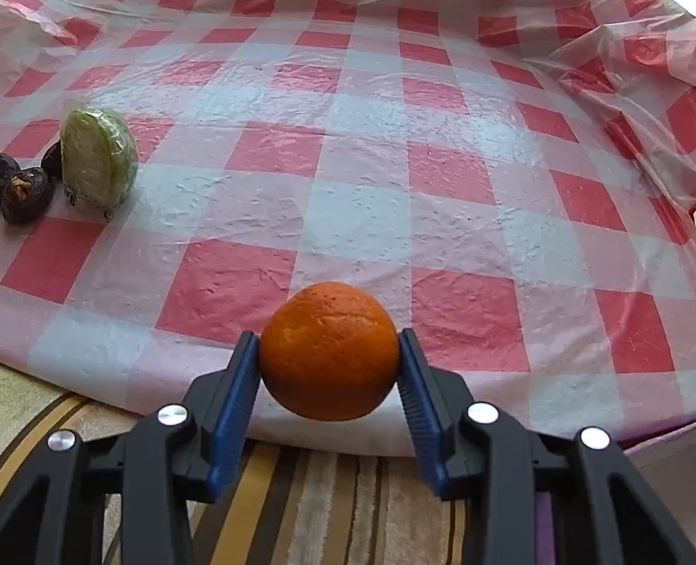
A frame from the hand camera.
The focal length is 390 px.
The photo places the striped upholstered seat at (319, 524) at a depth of 120 mm.
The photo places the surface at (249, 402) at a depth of 100 mm.
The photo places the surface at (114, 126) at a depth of 162 mm.
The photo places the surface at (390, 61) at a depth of 342 mm.
